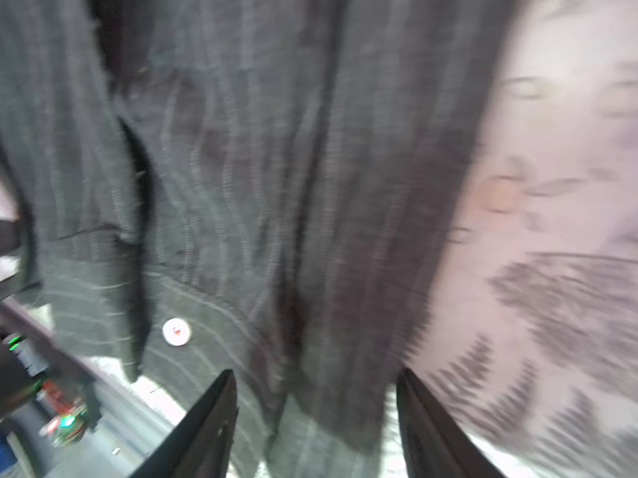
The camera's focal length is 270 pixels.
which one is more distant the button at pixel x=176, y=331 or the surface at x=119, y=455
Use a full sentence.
Of the button at pixel x=176, y=331 and the surface at x=119, y=455, the more remote from the camera is the surface at x=119, y=455.
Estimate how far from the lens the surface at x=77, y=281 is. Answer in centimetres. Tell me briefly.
The depth of the surface at x=77, y=281 is 11.5 cm.
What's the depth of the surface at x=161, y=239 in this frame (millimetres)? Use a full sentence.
The camera is separated from the surface at x=161, y=239 by 110 mm.
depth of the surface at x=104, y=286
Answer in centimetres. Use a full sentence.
From the lens, the surface at x=104, y=286 is about 10.8 cm away.
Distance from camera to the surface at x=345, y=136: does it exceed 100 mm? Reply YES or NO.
NO
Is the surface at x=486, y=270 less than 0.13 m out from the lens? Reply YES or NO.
YES
